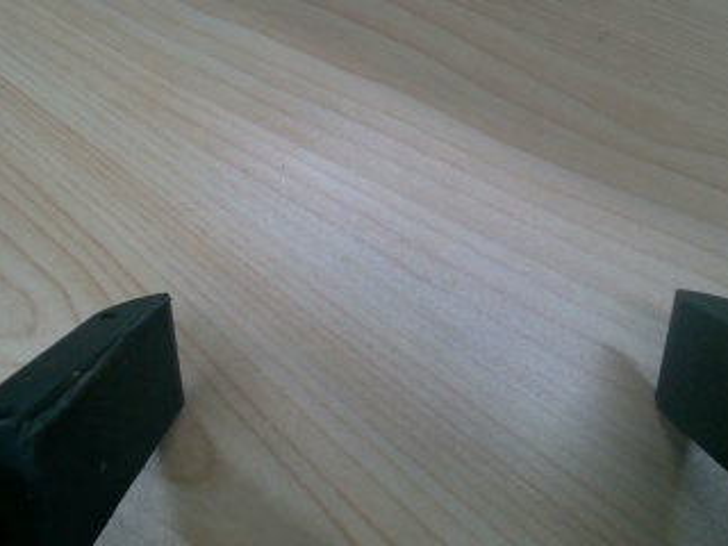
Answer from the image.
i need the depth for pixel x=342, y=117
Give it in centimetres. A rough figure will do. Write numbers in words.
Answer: sixteen centimetres
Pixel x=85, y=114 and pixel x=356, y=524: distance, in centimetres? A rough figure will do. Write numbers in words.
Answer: fifteen centimetres
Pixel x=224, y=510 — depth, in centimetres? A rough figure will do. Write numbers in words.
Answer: eleven centimetres
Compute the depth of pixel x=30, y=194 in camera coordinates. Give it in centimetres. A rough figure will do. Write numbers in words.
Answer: fifteen centimetres
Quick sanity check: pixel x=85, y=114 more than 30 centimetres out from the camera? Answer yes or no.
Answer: no
